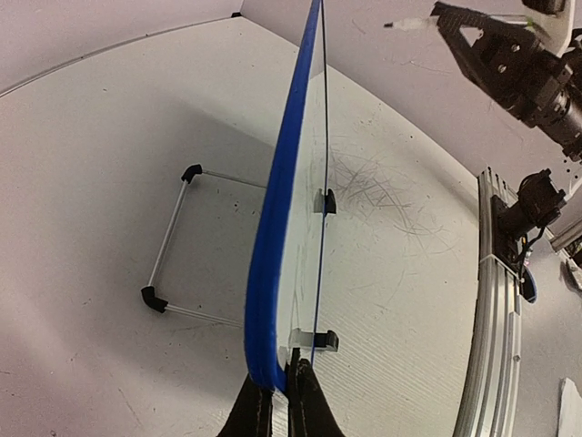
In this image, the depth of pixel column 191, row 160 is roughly 343 mm.
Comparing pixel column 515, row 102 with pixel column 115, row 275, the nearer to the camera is pixel column 515, row 102.
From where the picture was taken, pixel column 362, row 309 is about 311 mm away.
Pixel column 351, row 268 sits 340 mm from the camera.
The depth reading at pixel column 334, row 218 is 375 mm.
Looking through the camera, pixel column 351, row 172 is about 444 mm away.
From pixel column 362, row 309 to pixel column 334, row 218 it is 118 mm.
